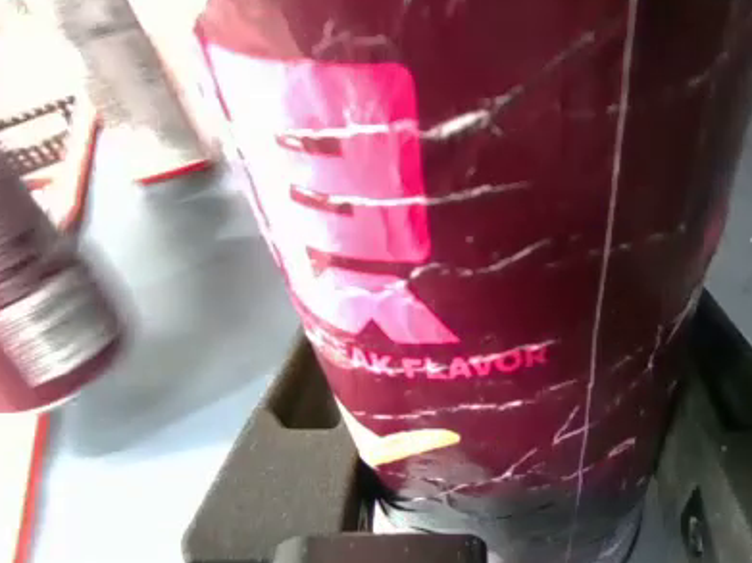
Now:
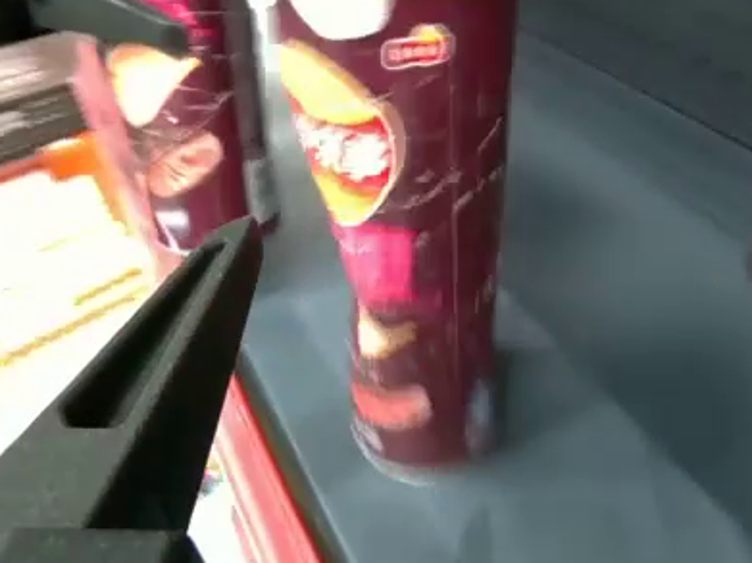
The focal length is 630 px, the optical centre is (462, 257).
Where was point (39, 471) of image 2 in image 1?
on the gripper
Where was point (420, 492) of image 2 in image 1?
out of view
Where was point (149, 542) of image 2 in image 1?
on the gripper
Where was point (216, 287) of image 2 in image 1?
on the gripper
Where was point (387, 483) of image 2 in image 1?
out of view
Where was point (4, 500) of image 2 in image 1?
on the gripper
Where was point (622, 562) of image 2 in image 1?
out of view
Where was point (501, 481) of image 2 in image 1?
out of view
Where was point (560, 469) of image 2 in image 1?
out of view
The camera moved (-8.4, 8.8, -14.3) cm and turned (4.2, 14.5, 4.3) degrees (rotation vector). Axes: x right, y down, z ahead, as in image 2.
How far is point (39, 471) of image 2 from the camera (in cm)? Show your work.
In image 1: it moves with the camera, so can't triangulate
Estimated depth ≈ 7.0 cm
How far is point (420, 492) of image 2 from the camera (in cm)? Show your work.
In image 1: out of view, so can't triangulate
Estimated depth ≈ 27.5 cm
